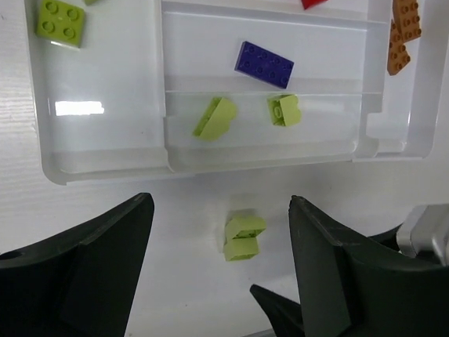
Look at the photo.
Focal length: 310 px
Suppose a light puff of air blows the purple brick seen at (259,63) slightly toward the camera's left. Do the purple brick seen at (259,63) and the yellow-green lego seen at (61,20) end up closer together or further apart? closer together
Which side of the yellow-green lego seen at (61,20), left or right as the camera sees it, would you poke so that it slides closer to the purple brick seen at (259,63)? left
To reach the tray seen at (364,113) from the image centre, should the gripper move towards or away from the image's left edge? away from
